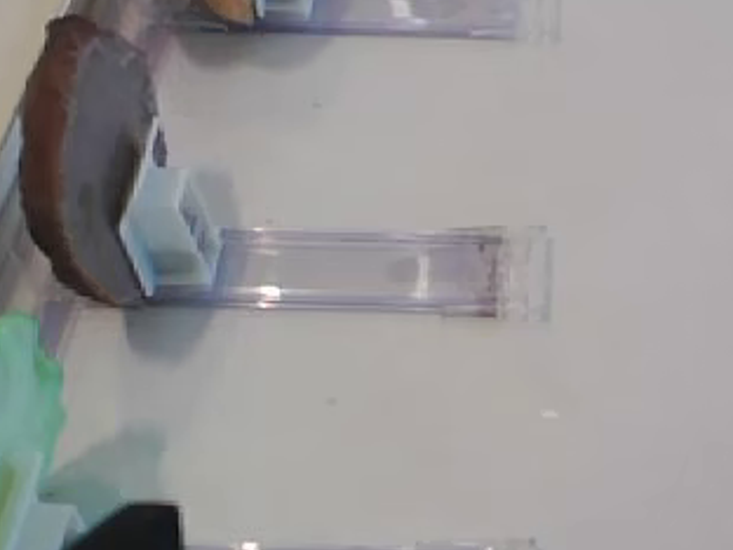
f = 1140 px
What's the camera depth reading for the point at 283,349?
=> 36.5 cm.
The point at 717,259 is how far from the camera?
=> 37.8 cm.
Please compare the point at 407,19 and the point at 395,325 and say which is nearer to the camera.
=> The point at 395,325.
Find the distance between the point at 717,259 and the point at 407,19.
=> 16.6 cm.
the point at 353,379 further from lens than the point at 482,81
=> No.
